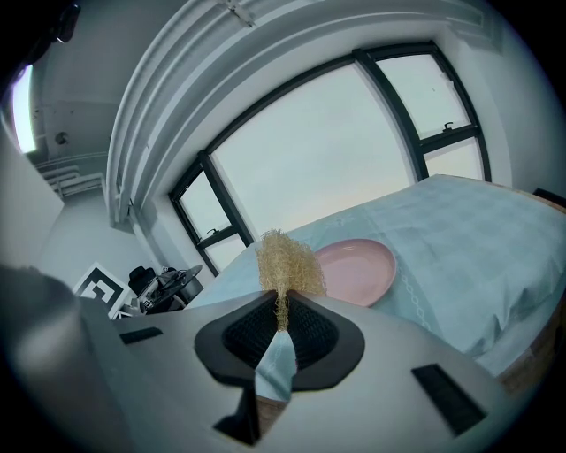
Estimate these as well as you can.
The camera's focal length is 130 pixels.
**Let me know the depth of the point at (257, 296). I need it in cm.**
It's about 9.4 centimetres away.

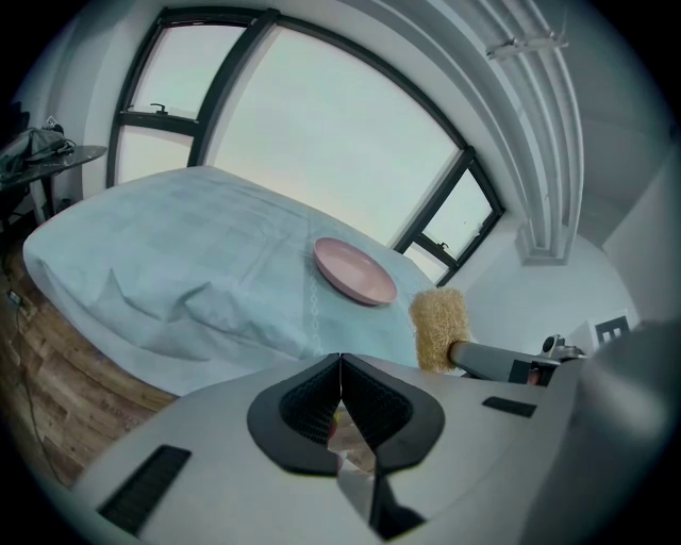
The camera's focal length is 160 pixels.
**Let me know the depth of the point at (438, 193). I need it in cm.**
It's about 107.5 centimetres away.

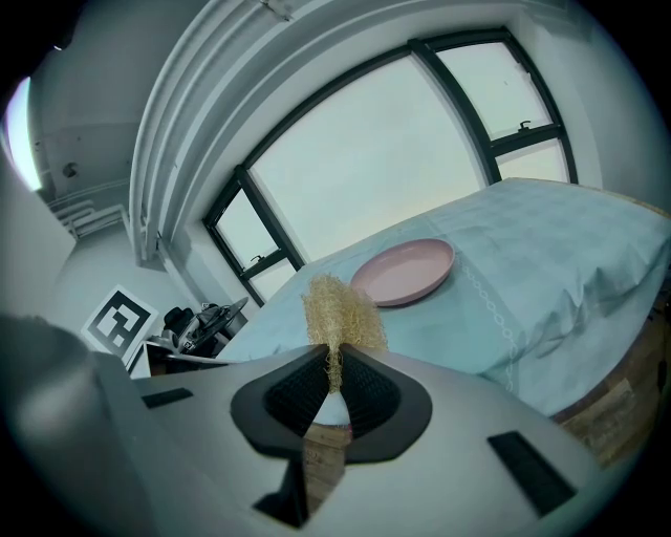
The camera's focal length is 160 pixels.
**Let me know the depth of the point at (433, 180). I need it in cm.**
It's about 85.5 centimetres away.

